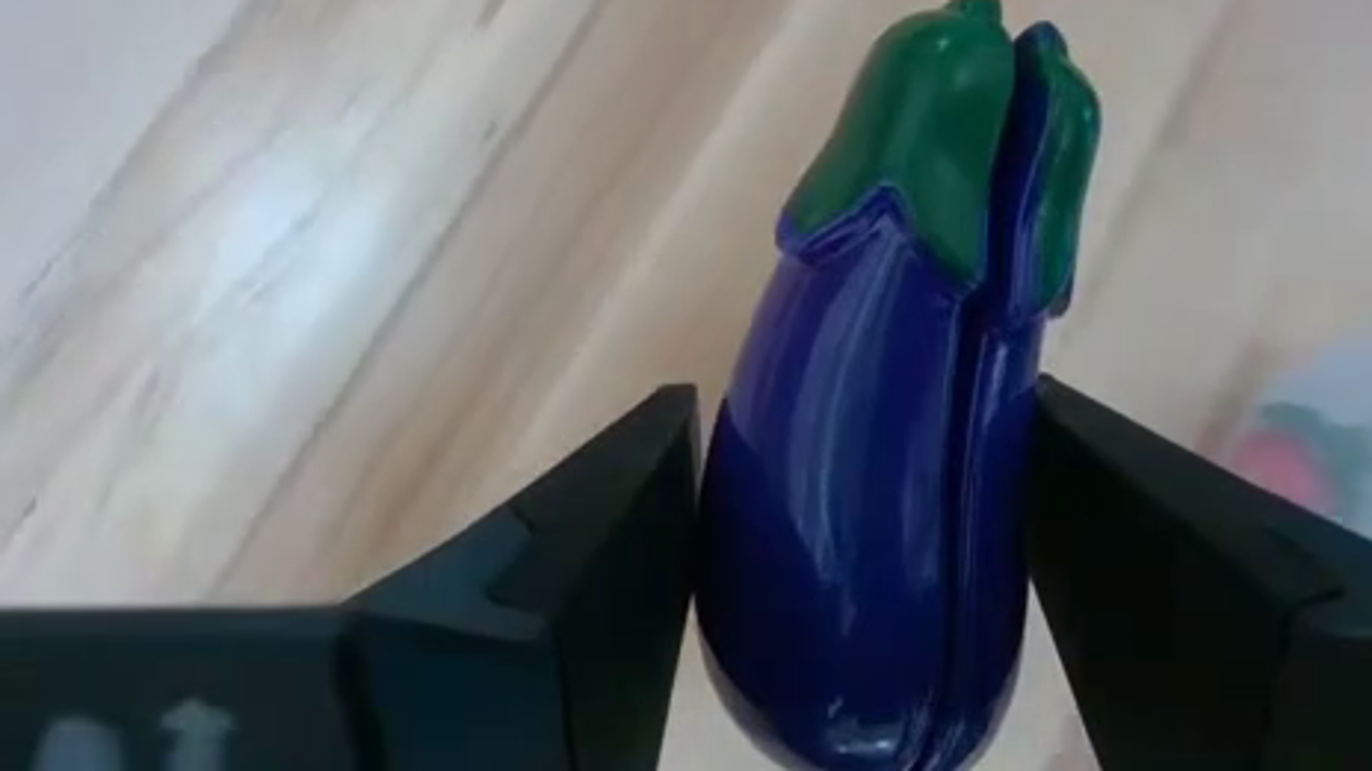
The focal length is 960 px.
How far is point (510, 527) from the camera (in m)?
0.070
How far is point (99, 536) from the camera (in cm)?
16.6
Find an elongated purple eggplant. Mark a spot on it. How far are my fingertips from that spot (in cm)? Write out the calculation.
Where the fingertips would meet: pixel (849, 422), depth ~ 11.0 cm
Elongated purple eggplant: pixel (858, 565), depth ~ 8.3 cm
Ahead = object depth - fingertip depth = 8.3 - 11.0 = -2.7 cm
Right of the fingertips ~ -0.2 cm
Down from the fingertips ~ 0.8 cm
Total distance = sqrt(ahead**2 + right**2 + down**2) = sqrt((-2.7)**2 + (-0.2)**2 + 0.8**2) = 2.8 cm
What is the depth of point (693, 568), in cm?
9.4
